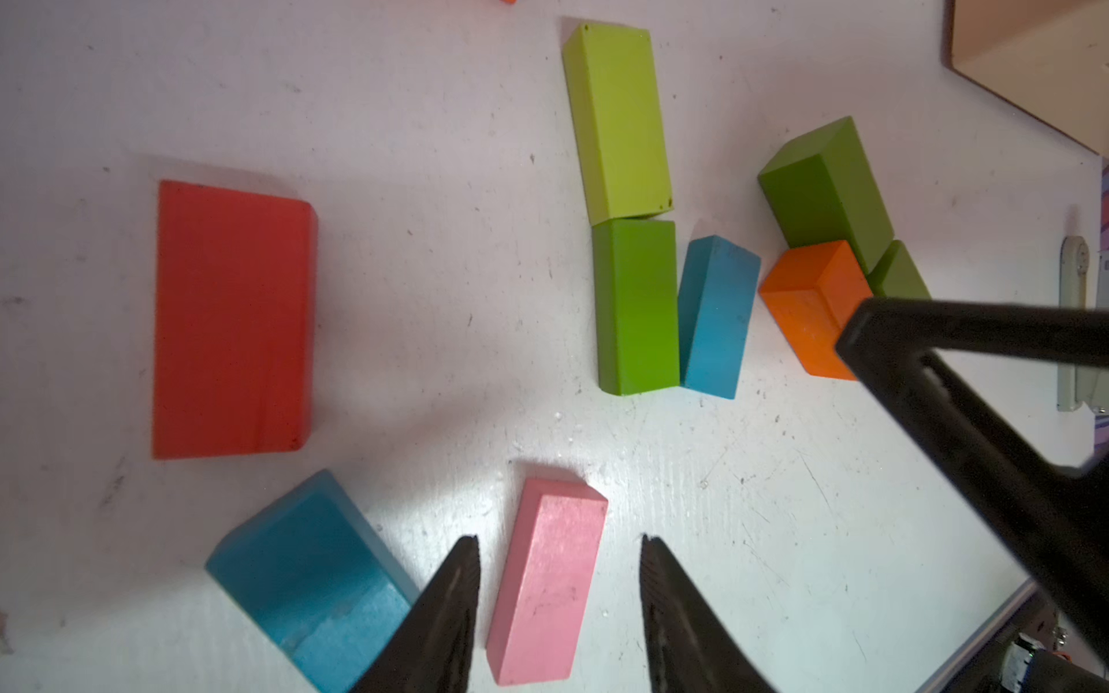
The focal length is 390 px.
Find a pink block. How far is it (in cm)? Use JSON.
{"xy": [547, 588], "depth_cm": 13.2}
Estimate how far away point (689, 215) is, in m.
0.170
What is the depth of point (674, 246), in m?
0.148
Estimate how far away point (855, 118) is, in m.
0.217
